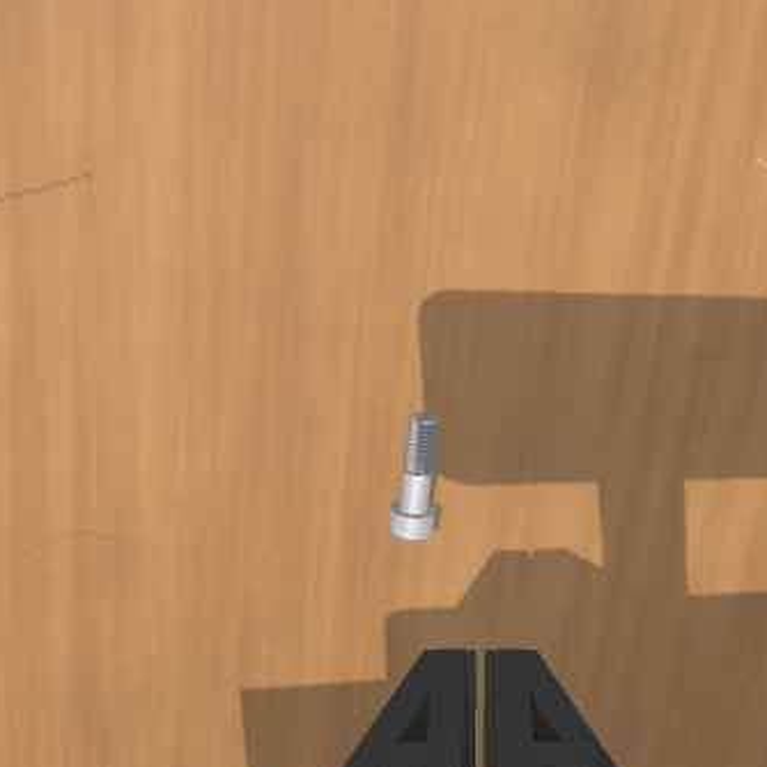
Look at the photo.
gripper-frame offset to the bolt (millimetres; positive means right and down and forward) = (-11, -1, 49)
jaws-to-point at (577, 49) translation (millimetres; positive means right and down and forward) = (15, -68, 62)
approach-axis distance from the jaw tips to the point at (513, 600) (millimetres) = 58
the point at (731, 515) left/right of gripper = right
